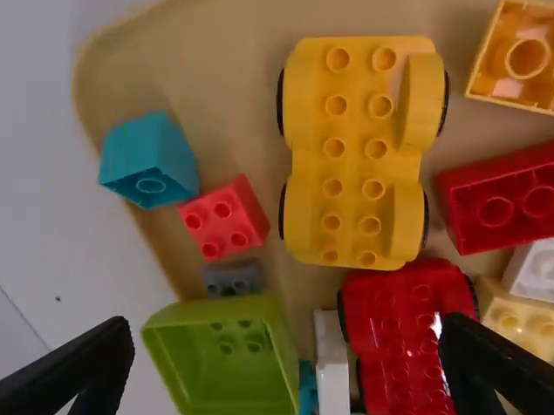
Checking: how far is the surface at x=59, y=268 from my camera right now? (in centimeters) About 22.6 centimeters from the camera.
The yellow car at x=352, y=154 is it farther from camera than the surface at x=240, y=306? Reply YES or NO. NO
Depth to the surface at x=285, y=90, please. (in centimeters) Around 13.0 centimeters.
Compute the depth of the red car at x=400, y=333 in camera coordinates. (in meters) The red car at x=400, y=333 sits about 0.161 meters away.
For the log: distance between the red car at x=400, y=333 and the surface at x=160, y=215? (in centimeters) Close to 13.9 centimeters.
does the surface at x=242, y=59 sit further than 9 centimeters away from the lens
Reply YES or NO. YES
